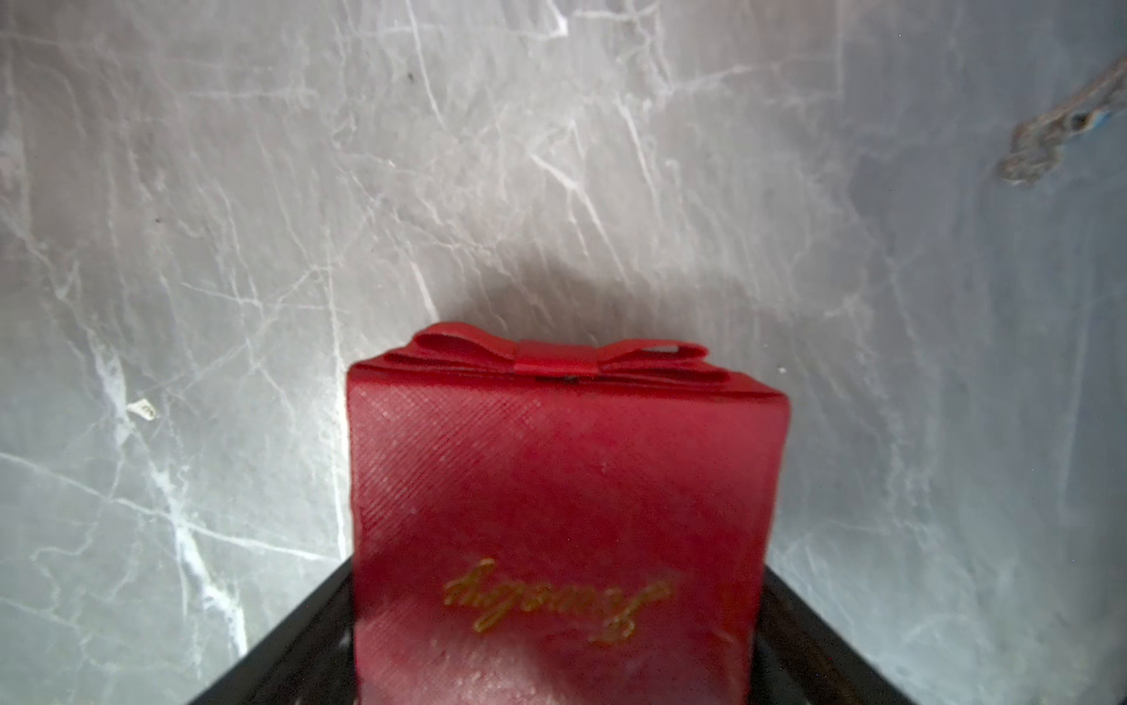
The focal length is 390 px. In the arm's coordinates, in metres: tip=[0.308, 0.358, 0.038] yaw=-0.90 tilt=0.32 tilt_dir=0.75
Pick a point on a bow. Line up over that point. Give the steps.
Bow: at (495, 353)
Spot straight below the gripper: (553, 569)
Gap right in the image ≈ -0.012 m
Gap up in the image ≈ 0.051 m
Image right, in the arm's axes = (cos(yaw), sin(yaw)) = (cos(-0.90), sin(-0.90)) = (0.622, -0.783)
Image up, in the arm's axes = (-sin(yaw), cos(yaw)) = (0.783, 0.622)
Move = gap right × image right + gap up × image up = -0.012 × (0.622, -0.783) + 0.051 × (0.783, 0.622) = (0.032, 0.041) m
New position = tip + move = (0.308, 0.358) + (0.032, 0.041) = (0.340, 0.399) m
Distance to move = √(0.032² + 0.041²) = 0.052 m
Lined up before the move (within 0.02 m)? 0.052 ≥ 0.02, so no
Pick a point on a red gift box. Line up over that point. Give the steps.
Red gift box: at (565, 478)
Spot straight below the gripper: (553, 569)
Gap right in the image ≈ 0.002 m
Gap up in the image ≈ 0.030 m
Image right, in the arm's axes = (cos(yaw), sin(yaw)) = (cos(-0.90), sin(-0.90)) = (0.622, -0.783)
Image up, in the arm's axes = (-sin(yaw), cos(yaw)) = (0.783, 0.622)
Move = gap right × image right + gap up × image up = 0.002 × (0.622, -0.783) + 0.030 × (0.783, 0.622) = (0.025, 0.017) m
New position = tip + move = (0.308, 0.358) + (0.025, 0.017) = (0.333, 0.375) m
Distance to move = √(0.025² + 0.017²) = 0.030 m
Lined up before the move (within 0.02 m)? 0.030 ≥ 0.02, so no
